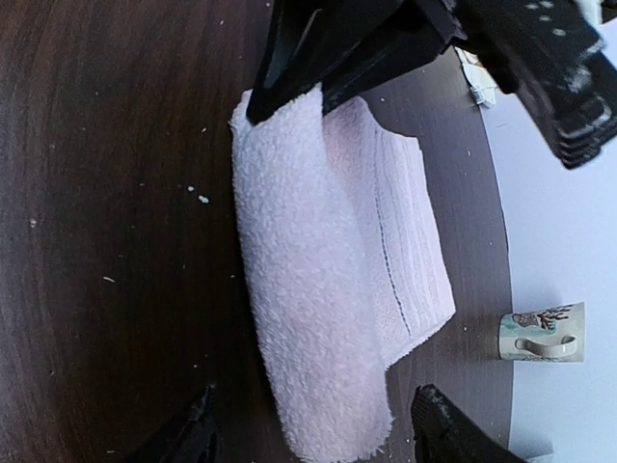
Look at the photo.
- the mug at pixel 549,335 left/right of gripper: right
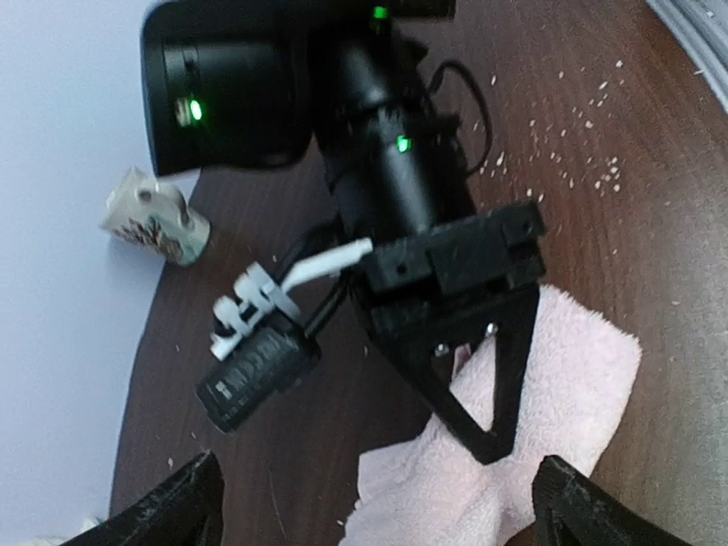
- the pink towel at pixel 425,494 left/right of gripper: right
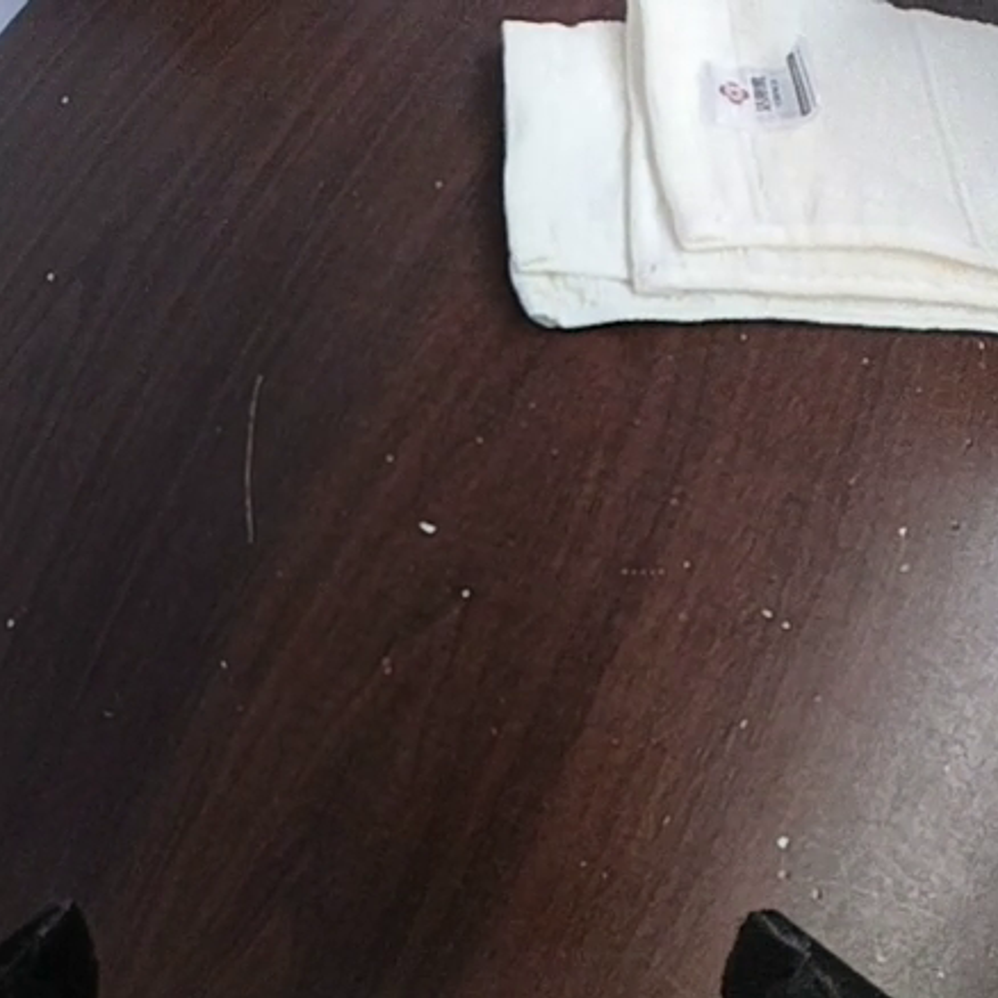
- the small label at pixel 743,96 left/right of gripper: right
